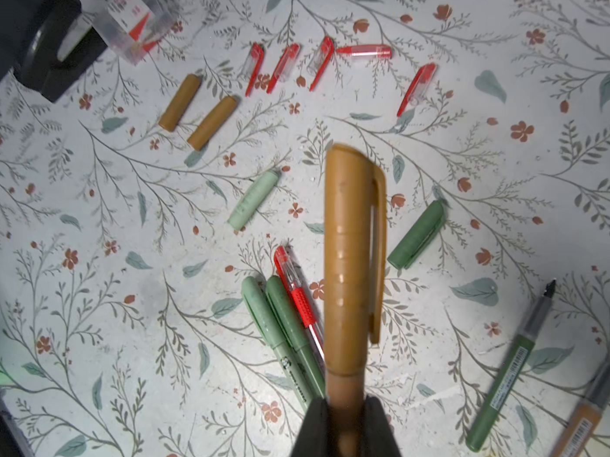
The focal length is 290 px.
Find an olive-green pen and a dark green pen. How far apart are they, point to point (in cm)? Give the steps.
Olive-green pen: at (276, 293), depth ≈ 23.3 cm
Dark green pen: at (524, 341), depth ≈ 19.9 cm
Gap in the image plane ≈ 17.8 cm
Depth gap = 23.3 - 19.9 = 3.4 cm
Distance = sqrt(gap in the image plane^2 + depth gap^2) = sqrt(17.8^2 + 3.4^2) = 18.1 cm
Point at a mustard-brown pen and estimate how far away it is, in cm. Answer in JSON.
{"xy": [585, 420], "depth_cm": 18.6}
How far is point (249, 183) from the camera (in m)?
0.269
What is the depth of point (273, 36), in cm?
29.2
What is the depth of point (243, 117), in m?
0.282
